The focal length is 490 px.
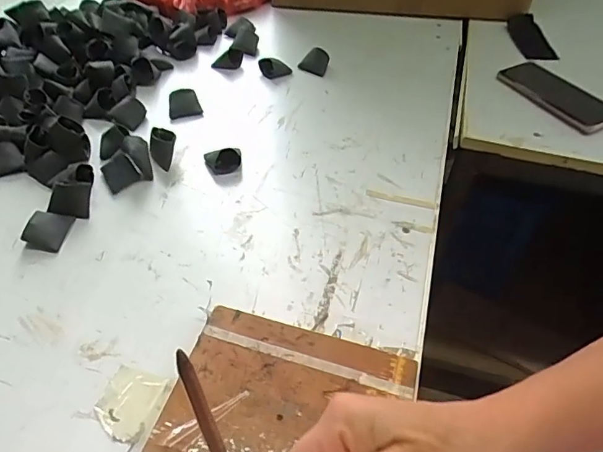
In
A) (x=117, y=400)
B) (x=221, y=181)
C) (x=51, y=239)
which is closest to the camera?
(x=117, y=400)

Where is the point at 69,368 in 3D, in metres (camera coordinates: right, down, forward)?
(-0.188, 0.116, 0.396)

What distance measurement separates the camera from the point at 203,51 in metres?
0.75

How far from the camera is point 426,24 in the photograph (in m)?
0.86

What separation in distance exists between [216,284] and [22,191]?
9.97 inches

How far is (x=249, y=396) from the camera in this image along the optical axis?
1.208 ft

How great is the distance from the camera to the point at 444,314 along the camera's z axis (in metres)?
1.02

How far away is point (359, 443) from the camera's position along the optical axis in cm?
22.1

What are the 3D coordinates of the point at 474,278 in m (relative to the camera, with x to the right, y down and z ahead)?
(0.323, 0.098, 0.912)

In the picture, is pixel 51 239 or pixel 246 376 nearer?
pixel 246 376

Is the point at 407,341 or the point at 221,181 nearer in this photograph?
the point at 407,341

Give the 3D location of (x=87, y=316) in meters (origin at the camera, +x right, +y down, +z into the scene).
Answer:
(-0.188, 0.080, 0.429)

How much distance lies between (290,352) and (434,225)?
0.719 feet

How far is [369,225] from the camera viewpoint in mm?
519

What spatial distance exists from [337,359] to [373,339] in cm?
4.4

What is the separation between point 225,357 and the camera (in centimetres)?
39.4

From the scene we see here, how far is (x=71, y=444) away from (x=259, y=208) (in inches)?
10.90

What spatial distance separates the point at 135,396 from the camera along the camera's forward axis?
1.254 feet

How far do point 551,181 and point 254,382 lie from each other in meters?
0.50

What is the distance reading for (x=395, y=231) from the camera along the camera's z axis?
20.27 inches

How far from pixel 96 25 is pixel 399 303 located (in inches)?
23.11

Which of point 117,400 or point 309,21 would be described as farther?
point 309,21

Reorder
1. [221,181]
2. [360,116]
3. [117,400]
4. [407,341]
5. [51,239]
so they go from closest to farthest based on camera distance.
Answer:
[117,400] → [407,341] → [51,239] → [221,181] → [360,116]
